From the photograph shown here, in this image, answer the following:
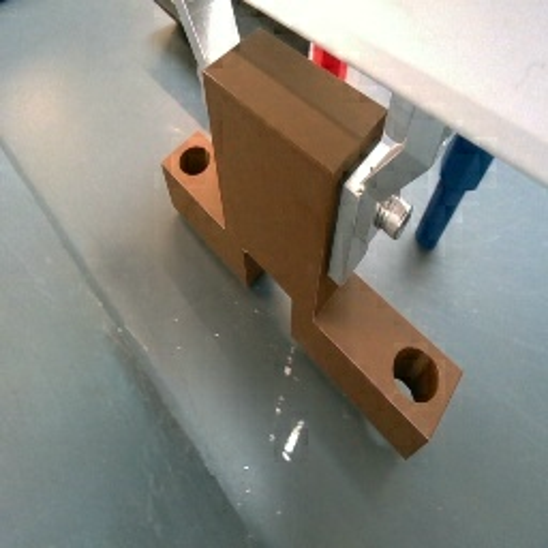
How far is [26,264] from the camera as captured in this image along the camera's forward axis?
0.600ft

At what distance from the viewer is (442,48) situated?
63 mm

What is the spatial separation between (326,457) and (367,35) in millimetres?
148

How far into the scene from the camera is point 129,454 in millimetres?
144

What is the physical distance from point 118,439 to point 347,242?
11.7cm

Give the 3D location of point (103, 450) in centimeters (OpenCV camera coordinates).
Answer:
(-6.9, 5.6, 13.9)

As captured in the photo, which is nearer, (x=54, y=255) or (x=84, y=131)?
(x=54, y=255)

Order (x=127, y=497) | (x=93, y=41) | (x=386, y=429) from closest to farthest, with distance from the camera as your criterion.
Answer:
1. (x=127, y=497)
2. (x=386, y=429)
3. (x=93, y=41)

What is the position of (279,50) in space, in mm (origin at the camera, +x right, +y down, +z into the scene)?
(4, -64, 126)

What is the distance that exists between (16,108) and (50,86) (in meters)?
0.03

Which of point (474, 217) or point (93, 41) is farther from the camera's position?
point (93, 41)

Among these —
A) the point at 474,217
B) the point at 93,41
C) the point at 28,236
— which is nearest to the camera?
the point at 28,236

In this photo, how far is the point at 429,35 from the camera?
2.51 inches

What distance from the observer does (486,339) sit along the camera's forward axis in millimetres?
195

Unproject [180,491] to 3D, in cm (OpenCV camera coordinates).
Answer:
(-3.8, 7.1, 14.5)

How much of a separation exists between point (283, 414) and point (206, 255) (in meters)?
0.09

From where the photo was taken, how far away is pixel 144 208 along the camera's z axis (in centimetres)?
23.3

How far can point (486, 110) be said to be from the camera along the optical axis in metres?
0.06

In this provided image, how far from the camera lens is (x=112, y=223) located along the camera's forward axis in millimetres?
229

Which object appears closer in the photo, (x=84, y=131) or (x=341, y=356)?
(x=341, y=356)

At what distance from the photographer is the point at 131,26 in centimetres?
32.0

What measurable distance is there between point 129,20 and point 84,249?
0.20 metres
